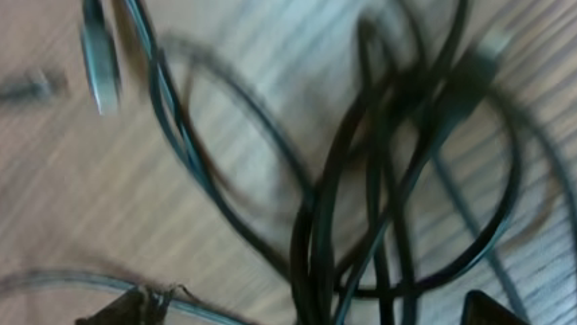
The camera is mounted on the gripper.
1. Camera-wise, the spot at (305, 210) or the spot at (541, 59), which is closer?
spot at (541, 59)
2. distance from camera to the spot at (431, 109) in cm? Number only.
16.6
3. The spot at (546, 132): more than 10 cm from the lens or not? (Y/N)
Y
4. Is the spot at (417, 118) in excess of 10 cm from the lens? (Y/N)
Y
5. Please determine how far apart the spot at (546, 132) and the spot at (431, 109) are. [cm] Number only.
4.5
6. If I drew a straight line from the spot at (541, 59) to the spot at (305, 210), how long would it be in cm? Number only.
10.9
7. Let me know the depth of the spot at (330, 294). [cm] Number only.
18.8
